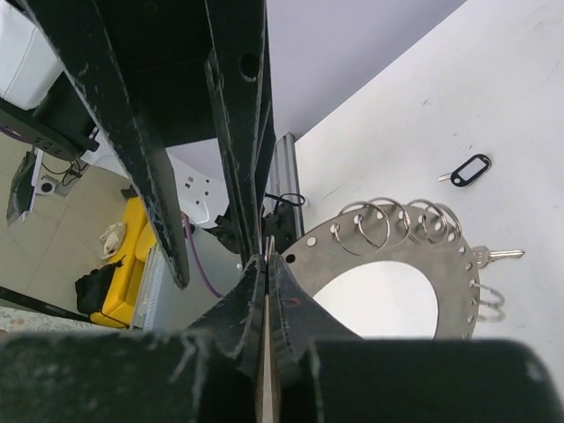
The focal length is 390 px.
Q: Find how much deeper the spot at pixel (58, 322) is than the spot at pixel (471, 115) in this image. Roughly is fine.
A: 188 centimetres.
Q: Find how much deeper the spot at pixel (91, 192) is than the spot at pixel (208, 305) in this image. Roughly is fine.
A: 234 centimetres.
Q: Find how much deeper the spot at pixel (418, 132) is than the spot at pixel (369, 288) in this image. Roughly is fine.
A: 8 centimetres.
